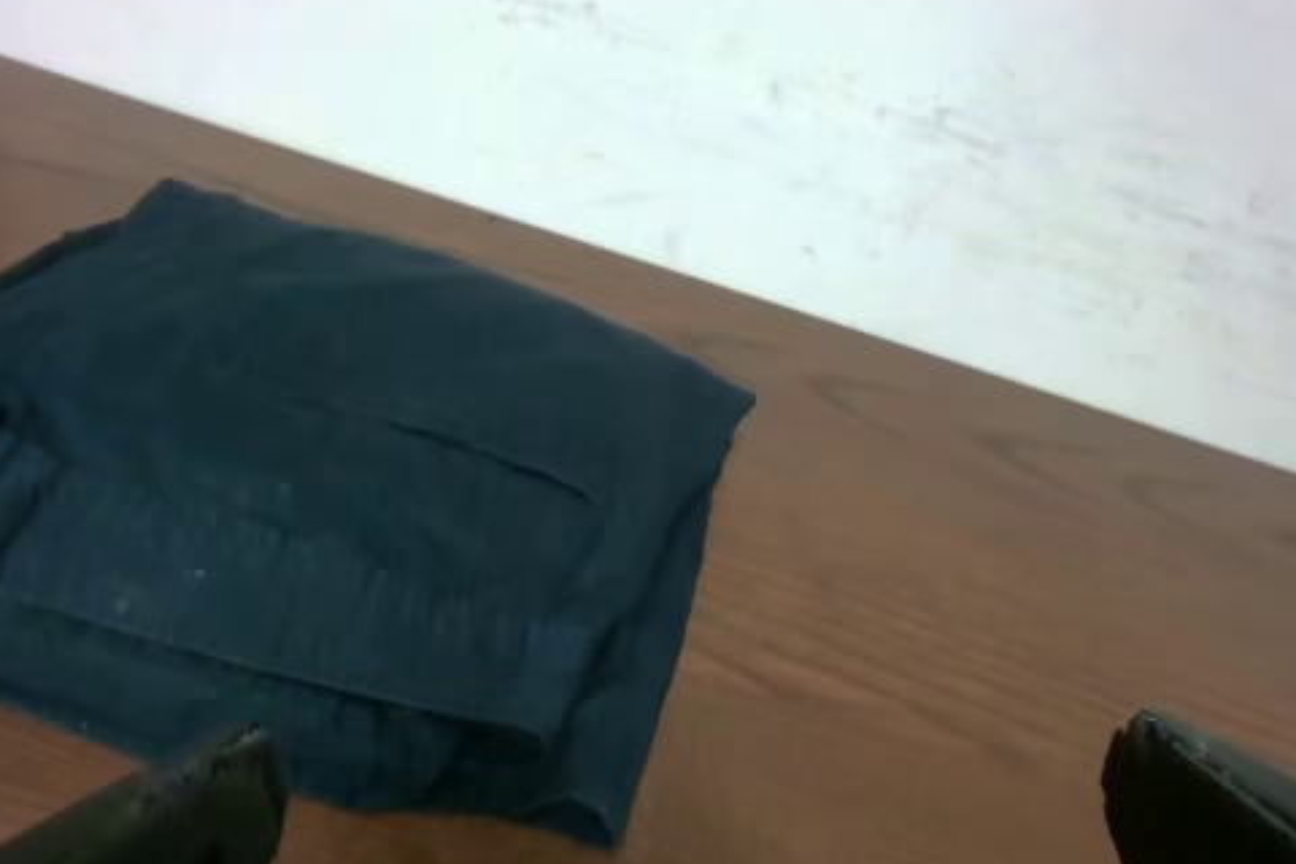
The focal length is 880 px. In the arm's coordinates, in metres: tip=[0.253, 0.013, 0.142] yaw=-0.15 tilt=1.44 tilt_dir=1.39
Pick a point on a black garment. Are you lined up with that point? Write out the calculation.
Black garment: pixel (274, 479)
Going straight down, the gripper lands: below the image
Gap right in the image: about -0.103 m
Gap up in the image: about 0.158 m
Image right, in the arm's axes = (cos(yaw), sin(yaw)) = (cos(-0.15), sin(-0.15)) = (0.989, -0.149)
Image up, in the arm's axes = (-sin(yaw), cos(yaw)) = (0.149, 0.989)
Move = gap right * image right + gap up * image up = -0.103 * (0.989, -0.149) + 0.158 * (0.149, 0.989) = (-0.078, 0.172) m
Target = tip + move = (0.253, 0.013) + (-0.078, 0.172) = (0.175, 0.185) m
Length of the move = sqrt((-0.078)^2 + 0.172^2) = 0.189 m
Lined up (within 0.02 m)? 0.189 >= 0.02, so no
